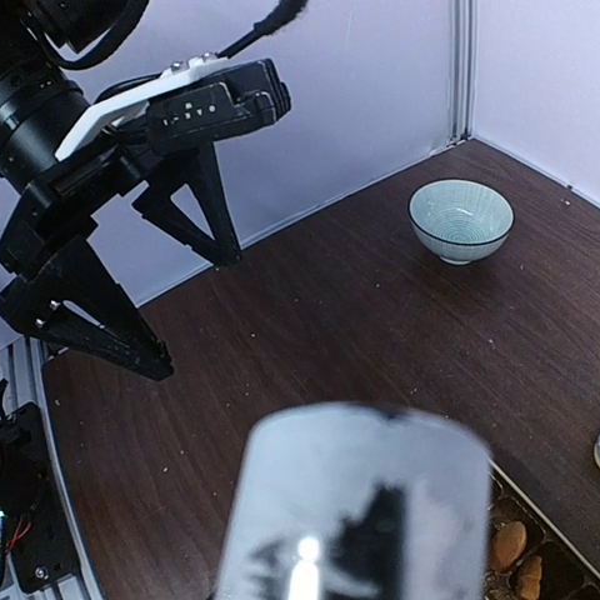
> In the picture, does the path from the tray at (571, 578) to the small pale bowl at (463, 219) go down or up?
Up.
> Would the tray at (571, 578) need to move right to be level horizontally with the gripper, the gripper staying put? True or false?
False.
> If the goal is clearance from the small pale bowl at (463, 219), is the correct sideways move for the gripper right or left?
Left.
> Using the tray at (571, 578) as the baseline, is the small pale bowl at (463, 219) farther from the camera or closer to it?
Farther.
